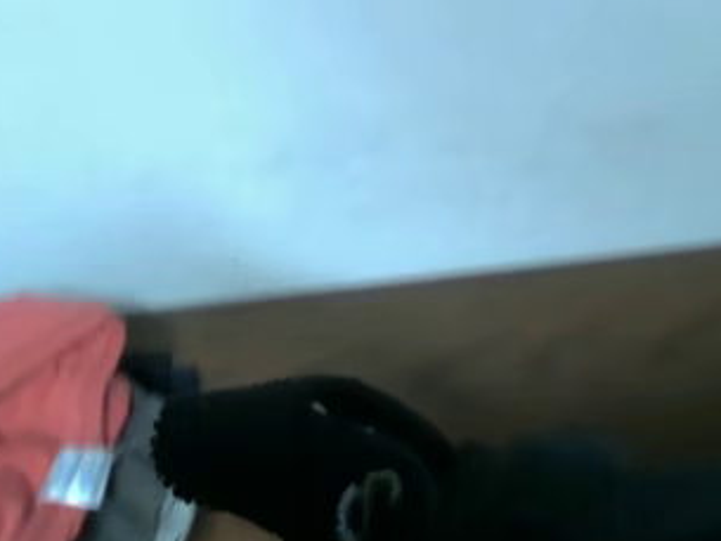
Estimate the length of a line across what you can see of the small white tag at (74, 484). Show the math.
Physical span: about 3.2 cm
Endpoints: (69, 505), (85, 448)
Apparent span = sqrt((85 - 69)^2 + (505 - 448)^2) = 59 px
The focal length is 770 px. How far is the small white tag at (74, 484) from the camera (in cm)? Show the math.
Depth = focal length * physical span / apparent span = 770 * 3.2 / 59 = 41.8 cm
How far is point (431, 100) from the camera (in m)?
0.54
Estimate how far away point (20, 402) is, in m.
0.45
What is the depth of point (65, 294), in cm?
62.6
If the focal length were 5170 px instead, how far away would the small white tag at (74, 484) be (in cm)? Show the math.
Depth = focal length * physical span / apparent span = 5170 * 3.2 / 59 = 280.4 cm
